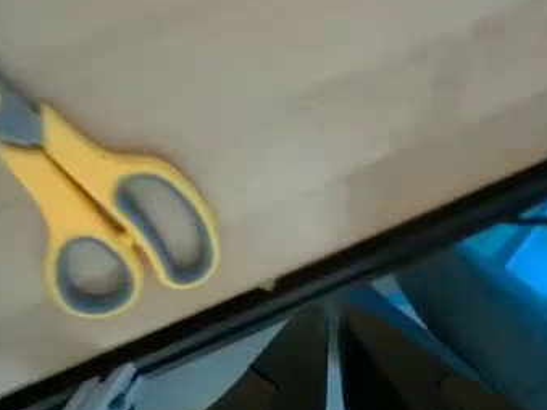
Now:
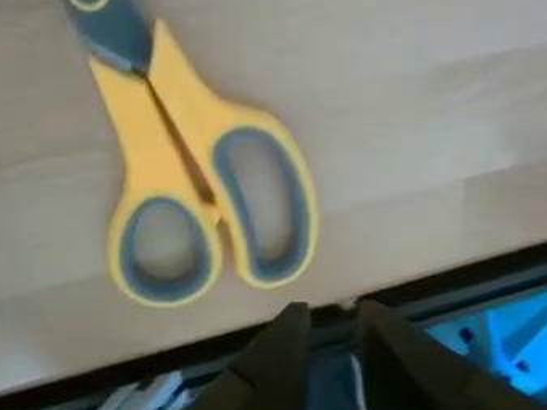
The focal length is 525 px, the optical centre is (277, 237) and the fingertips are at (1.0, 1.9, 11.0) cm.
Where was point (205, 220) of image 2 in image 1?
[121, 247]
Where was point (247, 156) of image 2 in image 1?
[145, 190]
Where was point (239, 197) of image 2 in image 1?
[146, 224]
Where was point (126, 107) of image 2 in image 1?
[33, 175]
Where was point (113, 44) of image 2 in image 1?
[10, 130]
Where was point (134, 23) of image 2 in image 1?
[24, 112]
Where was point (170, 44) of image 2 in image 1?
[56, 120]
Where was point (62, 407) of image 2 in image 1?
[39, 405]
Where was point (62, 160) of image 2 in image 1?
out of view
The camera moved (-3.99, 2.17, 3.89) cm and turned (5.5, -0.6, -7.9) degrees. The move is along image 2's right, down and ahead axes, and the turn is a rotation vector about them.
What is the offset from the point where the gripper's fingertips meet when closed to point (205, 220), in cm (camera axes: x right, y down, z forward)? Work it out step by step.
In image 1: (121, 247)
Lens distortion: small
Corrected for the turn = (121, 247) rotated by (-5.5, 0.6, 7.9) degrees = (123, 276)
Shift in x = 123 − 205 = -82 px
Pixels from centre = 123 − 277 = -154 px
Depth = (focal length × move right − pixels from centre × move ahead) ÷ shift = (525 × (-3.99) − (-154) × 3.89) ÷ (-82) = (-2094.75 − (-599.06)) ÷ (-82) = -1495.69 ÷ (-82) = 18.2 cm
Right of the camera = (x − centre x) × depth ÷ focal length = (205 − 277) × 18.2 ÷ 525 = -2.5 cm
Down from the camera = (y − centre y) × depth ÷ focal length = (220 − 237) × 18.2 ÷ 525 = -0.6 cm
From the fingertips = (right, down, depth) − fingertips = (-2.5, -0.6, 18.2) − (1.0, 1.9, 11.0) = (-3.5, -2.5, 7.2) cm
Is that point where the fingertips would close? no
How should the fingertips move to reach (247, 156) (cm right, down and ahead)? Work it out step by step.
In image 1: (145, 190)
Lens distortion: small
Corrected for the turn = (145, 190) rotated by (-5.5, 0.6, 7.9) degrees = (156, 223)
Shift in x = 156 − 247 = -91 px
Pixels from centre = 156 − 277 = -121 px
Depth = (focal length × move right − pixels from centre × move ahead) ÷ shift = (525 × (-3.99) − (-121) × 3.89) ÷ (-91) = (-2094.75 − (-470.69)) ÷ (-91) = -1624.06 ÷ (-91) = 17.8 cm
Right of the camera = (x − centre x) × depth ÷ focal length = (247 − 277) × 17.8 ÷ 525 = -1.0 cm
Down from the camera = (y − centre y) × depth ÷ focal length = (156 − 237) × 17.8 ÷ 525 = -2.7 cm
From the fingertips = (right, down, depth) − fingertips = (-1.0, -2.7, 17.8) − (1.0, 1.9, 11.0) = (-2.0, -4.6, 6.8) cm
Is that point where the fingertips would close? no
